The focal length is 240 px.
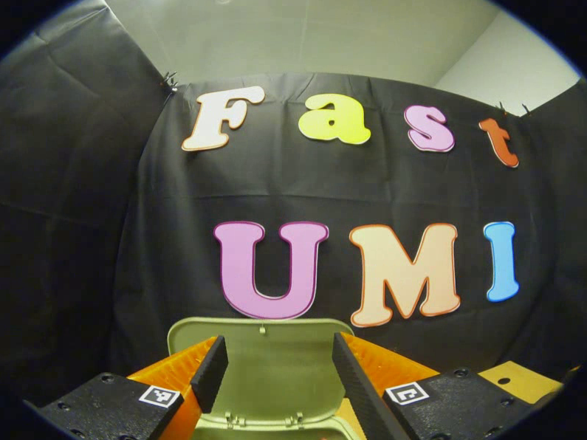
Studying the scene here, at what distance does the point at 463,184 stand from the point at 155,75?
1171 mm

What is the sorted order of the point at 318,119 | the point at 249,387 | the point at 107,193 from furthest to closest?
1. the point at 318,119
2. the point at 107,193
3. the point at 249,387

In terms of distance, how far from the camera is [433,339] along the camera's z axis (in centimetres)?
52.1

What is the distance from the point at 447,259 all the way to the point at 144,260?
0.92m

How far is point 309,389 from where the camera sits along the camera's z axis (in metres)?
0.17

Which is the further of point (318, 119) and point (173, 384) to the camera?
point (318, 119)

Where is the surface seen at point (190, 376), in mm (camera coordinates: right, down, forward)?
(-51, 88, 85)

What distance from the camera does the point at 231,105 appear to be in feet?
2.40

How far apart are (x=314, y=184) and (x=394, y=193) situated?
0.762 feet

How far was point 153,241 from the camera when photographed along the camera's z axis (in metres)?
0.64

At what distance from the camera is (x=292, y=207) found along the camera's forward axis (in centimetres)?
63.0

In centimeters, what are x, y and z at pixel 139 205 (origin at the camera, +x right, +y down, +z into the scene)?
(-49.5, -5.8, 64.7)

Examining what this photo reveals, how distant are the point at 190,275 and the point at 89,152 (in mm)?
493

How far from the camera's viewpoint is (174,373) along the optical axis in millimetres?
83

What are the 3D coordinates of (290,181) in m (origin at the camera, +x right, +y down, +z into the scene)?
(-0.008, -0.122, 0.647)

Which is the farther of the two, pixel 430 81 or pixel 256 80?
pixel 430 81

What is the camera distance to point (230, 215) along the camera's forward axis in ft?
2.10

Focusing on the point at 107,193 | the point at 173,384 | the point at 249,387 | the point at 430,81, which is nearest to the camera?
the point at 173,384

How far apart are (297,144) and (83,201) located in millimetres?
627

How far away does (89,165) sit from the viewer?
0.42 meters

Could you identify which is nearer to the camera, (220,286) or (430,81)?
(220,286)

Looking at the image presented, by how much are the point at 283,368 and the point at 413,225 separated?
0.56 meters

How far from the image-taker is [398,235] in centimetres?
59.9
